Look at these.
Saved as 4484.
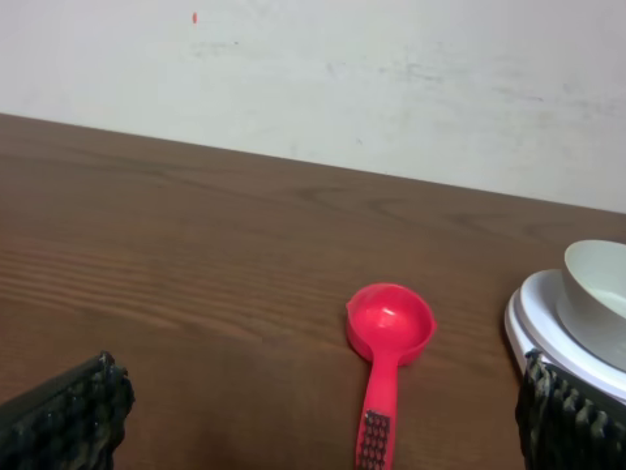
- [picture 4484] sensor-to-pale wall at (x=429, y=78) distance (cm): 53.4
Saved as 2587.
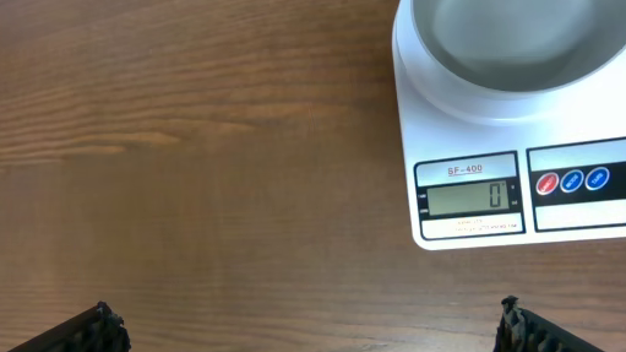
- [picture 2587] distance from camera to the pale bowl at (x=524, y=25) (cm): 25.7
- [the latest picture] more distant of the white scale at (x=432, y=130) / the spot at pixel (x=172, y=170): spot at pixel (x=172, y=170)
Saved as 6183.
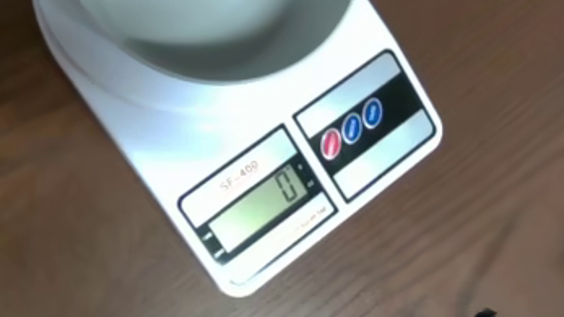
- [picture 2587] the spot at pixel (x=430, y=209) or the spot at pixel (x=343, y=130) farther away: spot at pixel (x=343, y=130)
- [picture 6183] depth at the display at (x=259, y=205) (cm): 26.6
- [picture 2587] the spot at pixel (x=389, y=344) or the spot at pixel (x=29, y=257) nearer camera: spot at pixel (x=389, y=344)
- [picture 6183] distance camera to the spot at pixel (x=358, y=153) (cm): 28.6
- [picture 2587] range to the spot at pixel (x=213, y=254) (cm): 33.8
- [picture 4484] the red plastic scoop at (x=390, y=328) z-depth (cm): 33.0
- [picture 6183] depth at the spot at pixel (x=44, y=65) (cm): 25.8
